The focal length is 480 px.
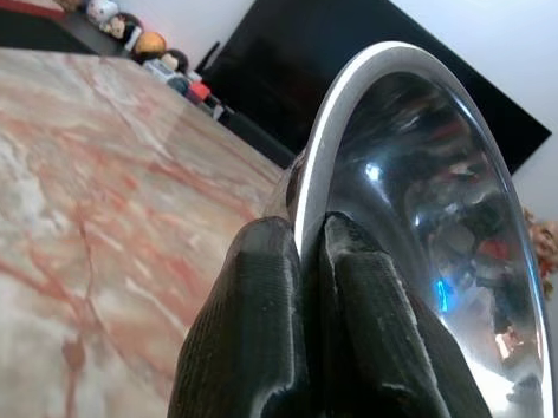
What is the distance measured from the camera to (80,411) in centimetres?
25.0

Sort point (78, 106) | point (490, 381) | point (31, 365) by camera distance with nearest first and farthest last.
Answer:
point (490, 381)
point (31, 365)
point (78, 106)

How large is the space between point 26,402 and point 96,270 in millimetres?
128

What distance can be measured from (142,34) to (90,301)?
158.1 centimetres

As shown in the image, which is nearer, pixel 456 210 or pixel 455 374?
pixel 455 374

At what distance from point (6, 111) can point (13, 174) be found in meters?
0.116

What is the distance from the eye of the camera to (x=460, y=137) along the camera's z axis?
0.627 ft

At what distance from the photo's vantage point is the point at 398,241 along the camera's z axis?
196 millimetres

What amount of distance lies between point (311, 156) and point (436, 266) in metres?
0.134

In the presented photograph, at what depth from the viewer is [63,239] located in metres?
0.357

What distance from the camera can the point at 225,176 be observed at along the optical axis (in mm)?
730

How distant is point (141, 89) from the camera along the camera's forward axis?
83.6cm

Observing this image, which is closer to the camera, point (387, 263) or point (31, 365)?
point (387, 263)

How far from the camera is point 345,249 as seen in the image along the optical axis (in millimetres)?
78

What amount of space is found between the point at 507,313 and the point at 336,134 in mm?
149

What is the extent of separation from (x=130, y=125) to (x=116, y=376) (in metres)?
0.440

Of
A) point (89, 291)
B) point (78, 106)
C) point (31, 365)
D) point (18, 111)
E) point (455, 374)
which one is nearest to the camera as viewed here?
point (455, 374)

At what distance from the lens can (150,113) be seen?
2.460ft

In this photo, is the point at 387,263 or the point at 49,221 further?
the point at 49,221

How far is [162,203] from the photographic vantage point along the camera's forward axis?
51.7 cm

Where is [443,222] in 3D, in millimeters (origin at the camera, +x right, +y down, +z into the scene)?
(70, 6, 207)

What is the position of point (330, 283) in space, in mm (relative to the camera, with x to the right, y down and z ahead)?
(8, 12, 74)

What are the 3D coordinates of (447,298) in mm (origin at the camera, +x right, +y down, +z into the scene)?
(72, 38, 207)
